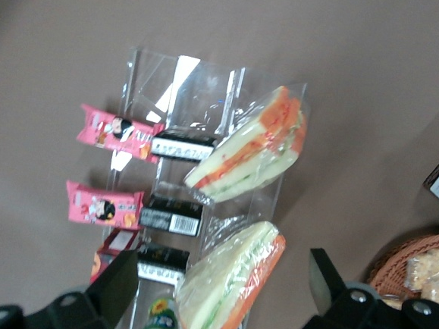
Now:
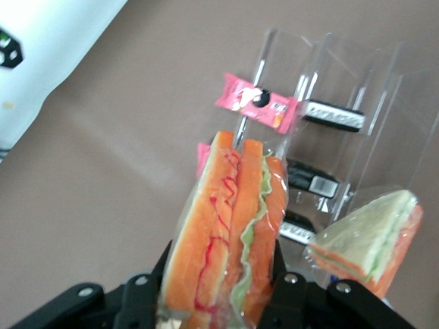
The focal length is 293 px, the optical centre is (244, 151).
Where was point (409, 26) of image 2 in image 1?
[281, 36]
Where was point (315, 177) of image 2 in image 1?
[174, 216]
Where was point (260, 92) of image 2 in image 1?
[120, 122]
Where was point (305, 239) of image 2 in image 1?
[174, 280]
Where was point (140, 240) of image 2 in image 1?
[27, 288]
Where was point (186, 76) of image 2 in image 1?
[50, 107]
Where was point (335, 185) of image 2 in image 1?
[196, 222]
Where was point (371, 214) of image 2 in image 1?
[226, 254]
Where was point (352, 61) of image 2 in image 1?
[227, 77]
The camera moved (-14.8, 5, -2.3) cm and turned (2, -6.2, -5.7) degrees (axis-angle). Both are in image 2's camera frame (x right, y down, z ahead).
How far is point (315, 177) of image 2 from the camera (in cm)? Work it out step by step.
Match in image 1: (174, 216)
Lens distortion: small
Corrected for the turn = (174, 216) rotated by (-2, 6.2, 5.7) degrees = (200, 220)
Parallax in x = 200 - 315 = -115 px
Pixels from centre = 200 - 244 = -44 px
Depth = (focal length · move right - pixels from centre · move ahead) / parallax = (293 · (-14.8) - (-44) · (-2.3)) / (-115) = (-4336.4 - 101.2) / (-115) = -4437.6 / (-115) = 38.6 cm
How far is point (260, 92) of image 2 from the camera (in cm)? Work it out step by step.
Match in image 1: (120, 122)
Lens distortion: small
Corrected for the turn = (120, 122) rotated by (-2, 6.2, 5.7) degrees = (159, 123)
Parallax in x = 159 - 260 = -101 px
Pixels from centre = 159 - 244 = -85 px
Depth = (focal length · move right - pixels from centre · move ahead) / parallax = (293 · (-14.8) - (-85) · (-2.3)) / (-101) = (-4336.4 - 195.5) / (-101) = -4531.9 / (-101) = 44.9 cm
